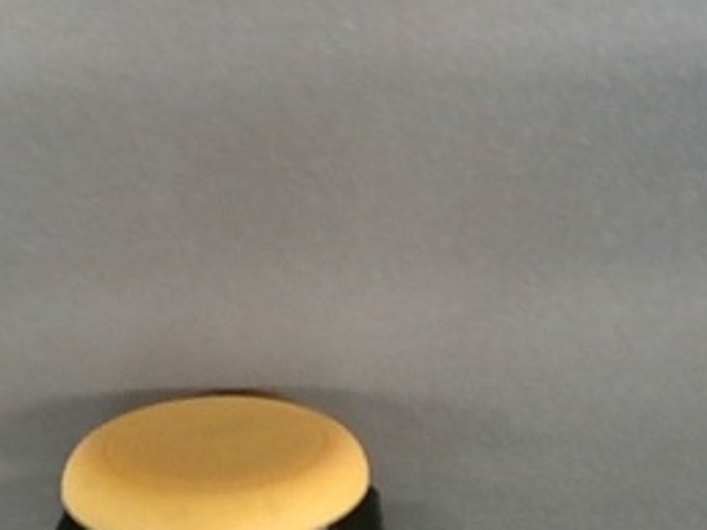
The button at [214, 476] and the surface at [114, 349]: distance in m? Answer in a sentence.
From the button at [214, 476] to the surface at [114, 349] it is 0.029m.
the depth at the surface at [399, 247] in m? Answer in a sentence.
Along the camera's viewing axis, the surface at [399, 247] is 0.153m out.
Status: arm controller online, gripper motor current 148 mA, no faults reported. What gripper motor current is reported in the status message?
148 mA
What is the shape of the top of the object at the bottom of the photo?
Round, like a disc
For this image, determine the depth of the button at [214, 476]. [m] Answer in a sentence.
The button at [214, 476] lies at roughly 0.136m from the camera.
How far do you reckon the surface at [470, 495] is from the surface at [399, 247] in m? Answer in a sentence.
The estimated distance from the surface at [399, 247] to the surface at [470, 495] is 0.039m.
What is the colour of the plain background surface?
Grey
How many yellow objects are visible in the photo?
There is one yellow object visible.
